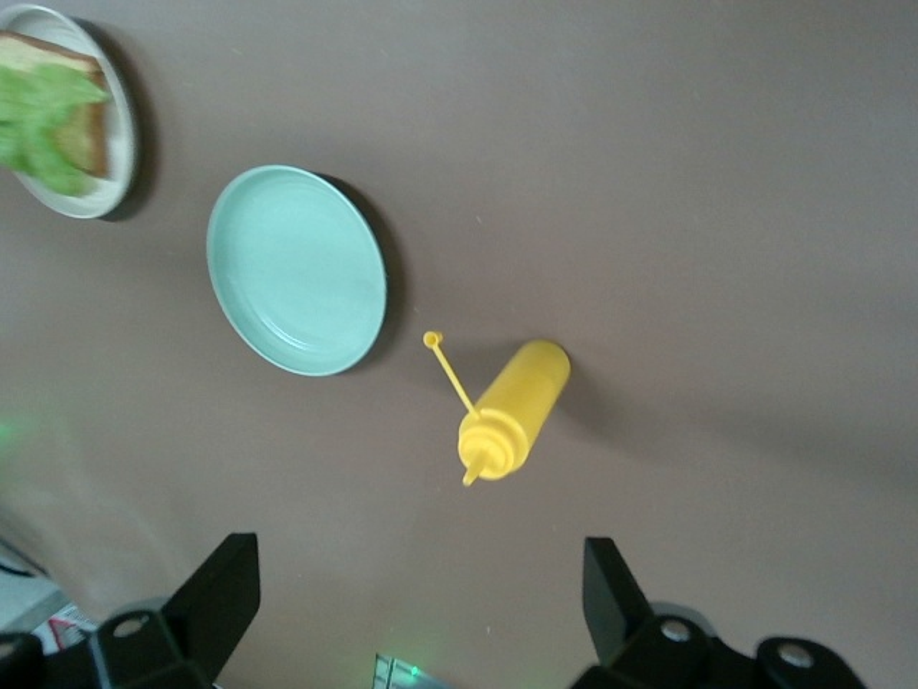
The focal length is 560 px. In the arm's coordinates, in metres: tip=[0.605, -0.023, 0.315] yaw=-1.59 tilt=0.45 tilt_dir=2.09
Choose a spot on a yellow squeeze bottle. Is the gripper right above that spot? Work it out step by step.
Yellow squeeze bottle: pixel (514, 409)
Spot straight below the gripper: (596, 298)
Gap right in the picture ≈ -0.030 m
Gap up in the picture ≈ -0.049 m
Picture right, in the arm's axes = (cos(yaw), sin(yaw)) = (cos(-1.59), sin(-1.59)) = (-0.019, -1.000)
Picture up, in the arm's axes = (-sin(yaw), cos(yaw)) = (1.000, -0.019)
Move = gap right * picture right + gap up * picture up = -0.030 * (-0.019, -1.000) + (-0.049) * (1.000, -0.019) = (-0.048, 0.031) m
Target = tip + move = (0.605, -0.023) + (-0.048, 0.031) = (0.557, 0.008) m
Distance to move = sqrt((-0.048)^2 + 0.031^2) = 0.057 m
Lined up (within 0.02 m)? 0.057 >= 0.02, so no
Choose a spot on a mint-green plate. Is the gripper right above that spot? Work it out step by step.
Mint-green plate: pixel (293, 270)
Spot straight below the gripper: (596, 298)
Gap right in the picture ≈ -0.288 m
Gap up in the picture ≈ 0.002 m
Picture right, in the arm's axes = (cos(yaw), sin(yaw)) = (cos(-1.59), sin(-1.59)) = (-0.019, -1.000)
Picture up, in the arm's axes = (-sin(yaw), cos(yaw)) = (1.000, -0.019)
Move = gap right * picture right + gap up * picture up = -0.288 * (-0.019, -1.000) + 0.002 * (1.000, -0.019) = (0.007, 0.288) m
Target = tip + move = (0.605, -0.023) + (0.007, 0.288) = (0.612, 0.265) m
Distance to move = sqrt(0.007^2 + 0.288^2) = 0.288 m
Lined up (within 0.02 m)? 0.288 >= 0.02, so no
